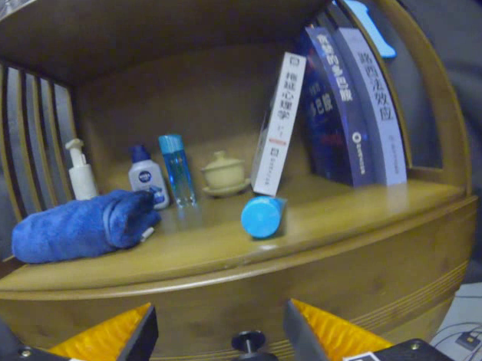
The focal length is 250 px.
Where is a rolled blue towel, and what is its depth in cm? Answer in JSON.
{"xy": [80, 228], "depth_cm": 22.1}
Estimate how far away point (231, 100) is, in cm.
46.9
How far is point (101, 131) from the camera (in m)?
0.470
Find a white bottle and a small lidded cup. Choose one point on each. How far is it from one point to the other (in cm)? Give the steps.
White bottle: at (146, 179), depth ≈ 43.1 cm
Small lidded cup: at (225, 174), depth ≈ 39.7 cm
Offset in the image plane ≈ 13.8 cm
Depth offset = 43.1 − 39.7 = 3.4 cm
Total distance = √(offset in the image plane² + depth offset²) = √(13.8² + 3.4²) = 14.2 cm
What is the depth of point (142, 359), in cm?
10.1
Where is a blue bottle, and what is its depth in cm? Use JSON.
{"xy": [177, 168], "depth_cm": 41.7}
